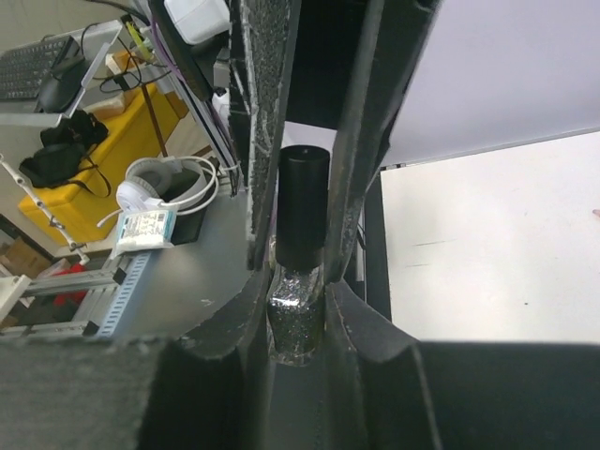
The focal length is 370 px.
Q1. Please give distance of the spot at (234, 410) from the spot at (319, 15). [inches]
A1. 5.0 inches

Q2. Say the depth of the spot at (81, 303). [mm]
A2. 756 millimetres

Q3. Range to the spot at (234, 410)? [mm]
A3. 69 millimetres

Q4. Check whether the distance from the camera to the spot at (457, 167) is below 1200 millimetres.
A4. yes

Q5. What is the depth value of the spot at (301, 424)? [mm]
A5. 452 millimetres

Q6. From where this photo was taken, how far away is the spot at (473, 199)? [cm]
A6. 62.0 centimetres

